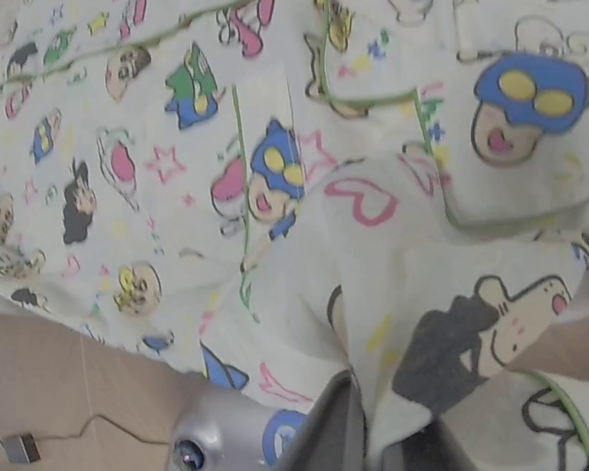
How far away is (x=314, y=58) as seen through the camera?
0.17 m

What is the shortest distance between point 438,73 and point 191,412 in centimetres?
46.5

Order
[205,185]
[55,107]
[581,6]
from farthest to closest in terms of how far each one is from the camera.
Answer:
[55,107] > [205,185] > [581,6]

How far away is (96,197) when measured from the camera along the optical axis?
0.25 m

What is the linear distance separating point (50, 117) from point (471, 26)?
325 millimetres

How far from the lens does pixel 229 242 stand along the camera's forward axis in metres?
0.21

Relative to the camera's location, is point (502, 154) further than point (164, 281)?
No

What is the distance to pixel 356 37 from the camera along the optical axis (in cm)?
16.9

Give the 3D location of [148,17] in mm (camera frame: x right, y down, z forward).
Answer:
(-111, -151, 236)

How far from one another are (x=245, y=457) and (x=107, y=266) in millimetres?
280

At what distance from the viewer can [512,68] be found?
127 mm

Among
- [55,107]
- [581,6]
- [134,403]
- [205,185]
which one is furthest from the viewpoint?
[134,403]

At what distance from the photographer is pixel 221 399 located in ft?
1.45

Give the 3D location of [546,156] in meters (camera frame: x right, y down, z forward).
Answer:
(0.099, -0.029, 0.124)

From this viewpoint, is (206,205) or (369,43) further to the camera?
(206,205)

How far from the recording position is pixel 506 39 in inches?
5.44

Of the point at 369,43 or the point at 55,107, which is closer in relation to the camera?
the point at 369,43

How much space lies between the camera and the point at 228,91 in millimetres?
197

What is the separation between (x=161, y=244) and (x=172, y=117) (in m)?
0.08

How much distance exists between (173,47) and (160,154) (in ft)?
0.23

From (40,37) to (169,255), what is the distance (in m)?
0.29

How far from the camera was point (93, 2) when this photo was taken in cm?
28.6

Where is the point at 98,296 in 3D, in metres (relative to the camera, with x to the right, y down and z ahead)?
(-0.151, 0.050, 0.280)
